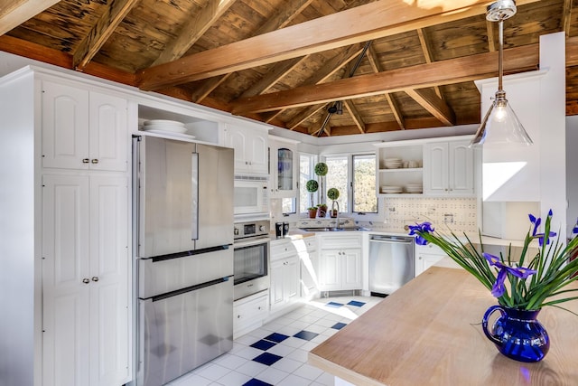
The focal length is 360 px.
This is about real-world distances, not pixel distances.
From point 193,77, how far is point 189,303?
74.4 inches

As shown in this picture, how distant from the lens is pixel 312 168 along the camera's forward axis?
623 centimetres

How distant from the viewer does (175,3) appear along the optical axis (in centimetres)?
281

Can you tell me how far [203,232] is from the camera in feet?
10.4

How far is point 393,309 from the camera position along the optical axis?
1808 mm

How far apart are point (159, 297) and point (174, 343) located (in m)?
0.43

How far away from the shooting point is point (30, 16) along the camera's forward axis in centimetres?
200

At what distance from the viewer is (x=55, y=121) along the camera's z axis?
2330mm

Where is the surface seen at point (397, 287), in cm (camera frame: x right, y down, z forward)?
(148, 127, 489)

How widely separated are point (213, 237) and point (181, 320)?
0.74m

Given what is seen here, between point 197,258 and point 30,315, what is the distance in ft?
3.92

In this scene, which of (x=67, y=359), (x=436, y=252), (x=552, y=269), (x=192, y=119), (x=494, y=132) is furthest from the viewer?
(x=436, y=252)

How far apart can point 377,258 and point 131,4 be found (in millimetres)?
4106

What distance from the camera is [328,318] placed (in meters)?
4.28

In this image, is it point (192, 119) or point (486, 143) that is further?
point (192, 119)

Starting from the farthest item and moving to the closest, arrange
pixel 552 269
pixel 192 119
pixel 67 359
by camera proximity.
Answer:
1. pixel 192 119
2. pixel 67 359
3. pixel 552 269

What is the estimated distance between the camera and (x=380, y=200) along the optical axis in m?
5.65

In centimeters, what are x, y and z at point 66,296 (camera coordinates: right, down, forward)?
(-147, 69, 239)

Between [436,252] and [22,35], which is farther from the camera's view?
[436,252]

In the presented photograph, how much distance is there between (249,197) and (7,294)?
7.32 feet

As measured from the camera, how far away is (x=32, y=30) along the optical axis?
2588 mm

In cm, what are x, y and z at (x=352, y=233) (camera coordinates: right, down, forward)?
(91, 58, 514)

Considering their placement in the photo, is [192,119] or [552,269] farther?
[192,119]
